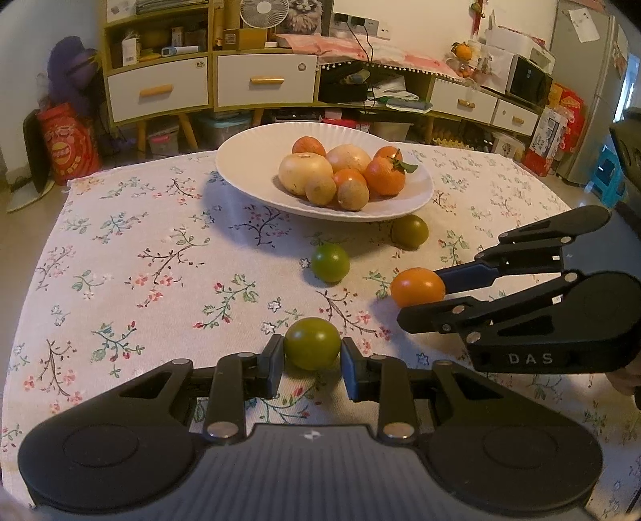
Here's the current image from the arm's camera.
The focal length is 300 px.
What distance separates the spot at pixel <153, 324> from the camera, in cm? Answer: 17.2 cm
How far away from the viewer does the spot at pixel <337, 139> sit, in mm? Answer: 335 mm
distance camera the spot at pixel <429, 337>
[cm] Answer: 18.8 cm
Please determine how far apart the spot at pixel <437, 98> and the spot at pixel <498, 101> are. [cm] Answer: 45.0 cm
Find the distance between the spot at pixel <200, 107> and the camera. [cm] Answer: 88.6 cm
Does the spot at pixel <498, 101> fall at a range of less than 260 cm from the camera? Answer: yes
